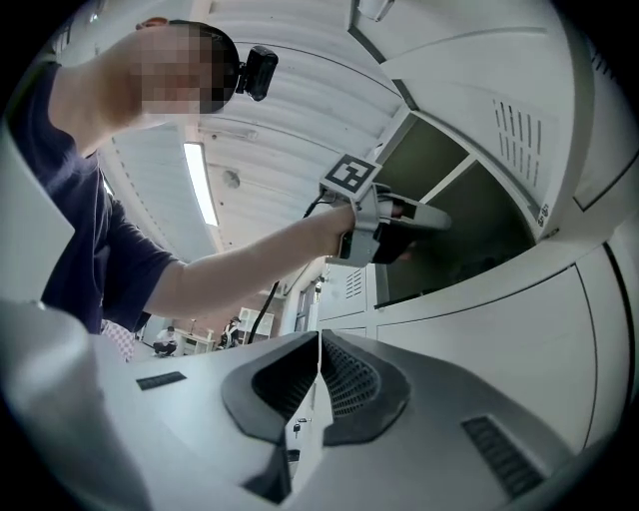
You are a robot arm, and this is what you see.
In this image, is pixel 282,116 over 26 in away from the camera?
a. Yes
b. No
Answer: a. Yes
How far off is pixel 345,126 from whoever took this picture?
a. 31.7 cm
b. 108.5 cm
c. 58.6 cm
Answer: b. 108.5 cm
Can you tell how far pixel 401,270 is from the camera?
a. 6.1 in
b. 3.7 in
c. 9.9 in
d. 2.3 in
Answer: c. 9.9 in
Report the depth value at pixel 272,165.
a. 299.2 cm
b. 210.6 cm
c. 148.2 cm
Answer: c. 148.2 cm
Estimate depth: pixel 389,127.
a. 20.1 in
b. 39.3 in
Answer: b. 39.3 in
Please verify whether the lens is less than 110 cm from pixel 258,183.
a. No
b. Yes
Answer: a. No
